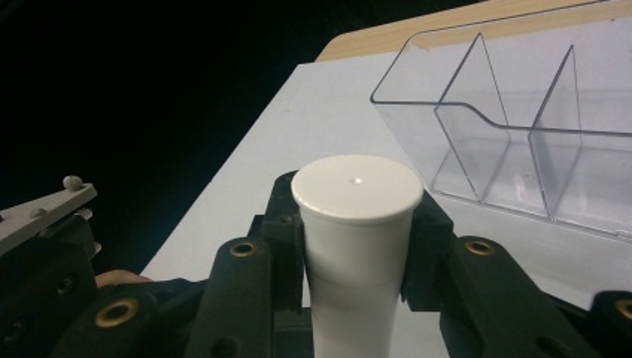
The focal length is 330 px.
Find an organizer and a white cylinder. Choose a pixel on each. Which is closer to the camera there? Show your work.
Organizer: pixel (501, 96), depth: about 20.4 cm
White cylinder: pixel (356, 191), depth: about 7.9 cm
Comparison: 7.9 < 20.4
Answer: white cylinder
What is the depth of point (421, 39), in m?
0.204
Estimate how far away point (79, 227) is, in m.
0.129
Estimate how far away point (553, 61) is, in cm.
17.2
